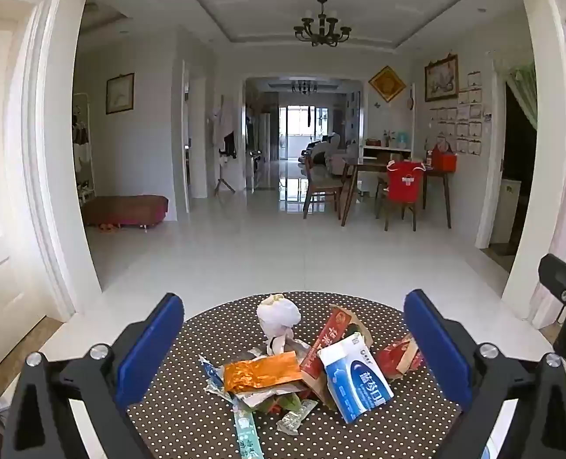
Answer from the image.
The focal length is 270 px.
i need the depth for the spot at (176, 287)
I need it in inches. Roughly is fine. Approx. 87 in
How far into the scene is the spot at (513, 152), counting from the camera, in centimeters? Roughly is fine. Approx. 239 cm
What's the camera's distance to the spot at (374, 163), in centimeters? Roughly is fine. Approx. 361 cm
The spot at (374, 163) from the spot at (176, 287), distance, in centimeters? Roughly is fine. Approx. 300 cm
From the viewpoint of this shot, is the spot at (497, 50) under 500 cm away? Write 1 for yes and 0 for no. 1
